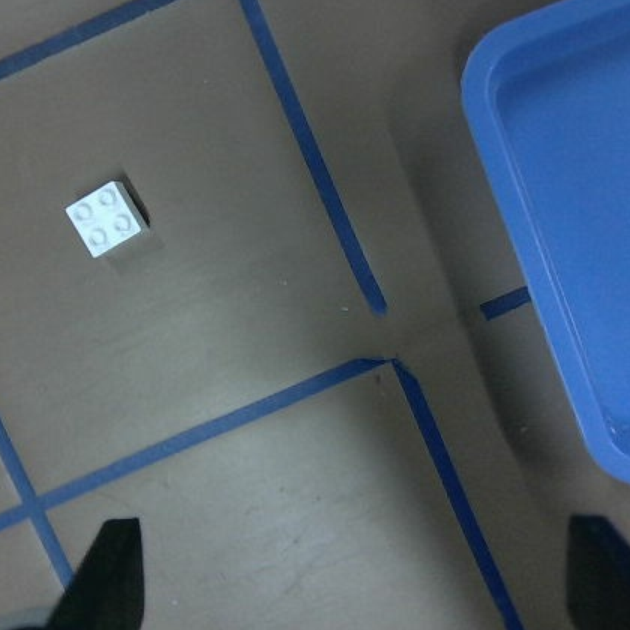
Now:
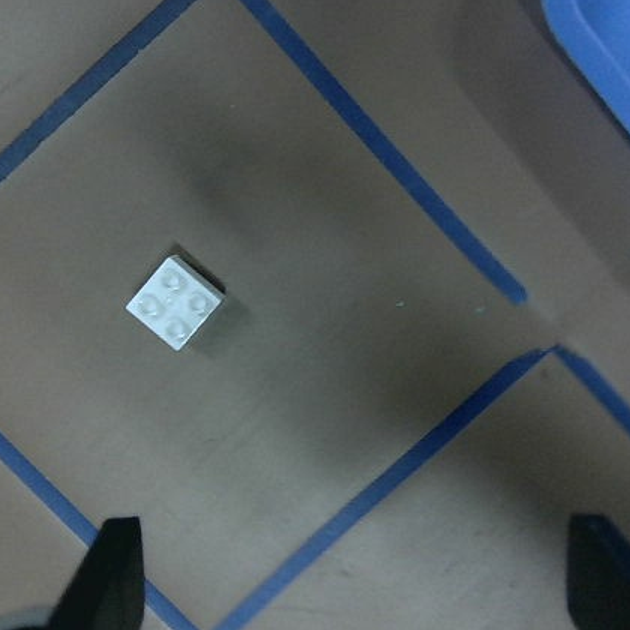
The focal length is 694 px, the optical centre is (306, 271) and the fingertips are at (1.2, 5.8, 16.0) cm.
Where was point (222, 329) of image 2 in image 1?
[136, 253]
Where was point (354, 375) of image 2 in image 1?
[228, 327]
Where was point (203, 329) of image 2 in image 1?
[120, 247]
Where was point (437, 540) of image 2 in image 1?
[248, 484]
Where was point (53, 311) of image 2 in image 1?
[7, 193]
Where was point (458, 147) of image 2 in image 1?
[371, 174]
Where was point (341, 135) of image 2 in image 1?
[283, 133]
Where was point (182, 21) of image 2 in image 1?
[187, 1]
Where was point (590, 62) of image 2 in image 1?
[485, 141]
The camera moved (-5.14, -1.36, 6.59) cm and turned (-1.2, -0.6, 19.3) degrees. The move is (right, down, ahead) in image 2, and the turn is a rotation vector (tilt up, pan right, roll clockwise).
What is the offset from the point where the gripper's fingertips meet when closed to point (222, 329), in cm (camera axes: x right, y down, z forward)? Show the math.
Same point in image 1: (136, 253)
Lens distortion: small
Corrected for the turn = (136, 253) rotated by (1.2, 0.6, -19.3) degrees = (145, 295)
Shift in x = 145 − 222 = -77 px
Pixels from centre = 145 − 306 = -161 px
Depth = (focal length × move right − pixels from centre × move ahead) ÷ shift = (694 × (-5.14) − (-161) × 6.59) ÷ (-77) = (-3567.16 − (-1060.99)) ÷ (-77) = -2506.17 ÷ (-77) = 32.5 cm
Right of the camera = (x − centre x) × depth ÷ focal length = (222 − 306) × 32.5 ÷ 694 = -3.9 cm
Down from the camera = (y − centre y) × depth ÷ focal length = (329 − 271) × 32.5 ÷ 694 = 2.7 cm
Offset = (right, down, depth) − fingertips = (-3.9, 2.7, 32.5) − (1.2, 5.8, 16.0) = (-5.1, -3.1, 16.5) cm
Is that point where the fingertips would close? no
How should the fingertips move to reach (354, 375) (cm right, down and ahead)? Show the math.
Same point in image 1: (228, 327)
Lens distortion: small
Corrected for the turn = (228, 327) rotated by (1.2, 0.6, -19.3) degrees = (256, 334)
Shift in x = 256 − 354 = -98 px
Pixels from centre = 256 − 306 = -50 px
Depth = (focal length × move right − pixels from centre × move ahead) ÷ shift = (694 × (-5.14) − (-50) × 6.59) ÷ (-98) = (-3567.16 − (-329.5)) ÷ (-98) = -3237.66 ÷ (-98) = 33.0 cm
Right of the camera = (x − centre x) × depth ÷ focal length = (354 − 306) × 33.0 ÷ 694 = 2.3 cm
Down from the camera = (y − centre y) × depth ÷ focal length = (375 − 271) × 33.0 ÷ 694 = 4.9 cm
Offset = (right, down, depth) − fingertips = (2.3, 4.9, 33.0) − (1.2, 5.8, 16.0) = (1.1, -0.9, 17.0) cm
Is that point where the fingertips would close? no
